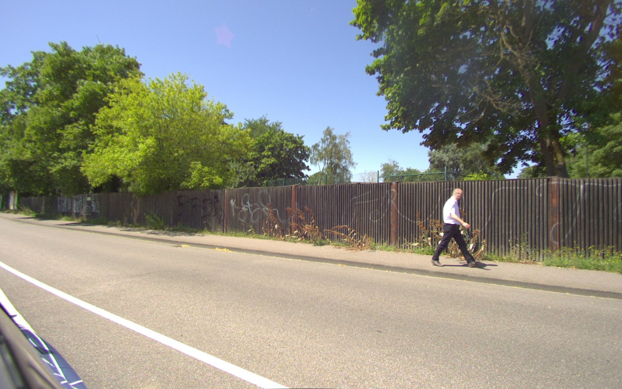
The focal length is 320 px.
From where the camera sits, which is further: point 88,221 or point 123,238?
point 88,221

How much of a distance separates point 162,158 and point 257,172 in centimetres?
4764

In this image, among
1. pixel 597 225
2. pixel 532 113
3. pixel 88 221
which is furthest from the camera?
pixel 88 221

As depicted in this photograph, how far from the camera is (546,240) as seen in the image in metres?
7.88

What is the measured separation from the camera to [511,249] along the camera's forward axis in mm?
8263

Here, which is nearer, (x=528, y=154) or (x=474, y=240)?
(x=474, y=240)

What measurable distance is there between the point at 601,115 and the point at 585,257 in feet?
24.4

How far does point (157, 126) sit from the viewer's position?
16540 mm

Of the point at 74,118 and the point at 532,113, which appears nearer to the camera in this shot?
the point at 532,113

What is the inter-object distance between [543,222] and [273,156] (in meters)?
58.4

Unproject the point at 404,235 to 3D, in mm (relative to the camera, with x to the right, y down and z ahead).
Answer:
(3013, 1261, 9863)

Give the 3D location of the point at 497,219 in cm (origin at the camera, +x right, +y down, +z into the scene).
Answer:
(501, 67, 849)

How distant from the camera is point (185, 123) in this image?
18399 millimetres

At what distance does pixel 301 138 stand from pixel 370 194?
59.6 meters

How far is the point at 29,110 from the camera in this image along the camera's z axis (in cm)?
2520

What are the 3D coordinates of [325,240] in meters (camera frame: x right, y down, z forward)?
(0.68, 1.56, 11.12)

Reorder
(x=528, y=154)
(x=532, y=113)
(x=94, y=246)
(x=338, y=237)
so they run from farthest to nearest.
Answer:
(x=528, y=154) → (x=532, y=113) → (x=94, y=246) → (x=338, y=237)

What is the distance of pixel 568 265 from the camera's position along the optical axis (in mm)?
7290

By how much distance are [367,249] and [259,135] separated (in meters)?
59.1

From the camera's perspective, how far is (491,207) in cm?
858

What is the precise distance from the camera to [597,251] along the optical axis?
724 centimetres

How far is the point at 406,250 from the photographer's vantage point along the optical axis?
31.2ft

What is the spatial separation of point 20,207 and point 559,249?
53.7m
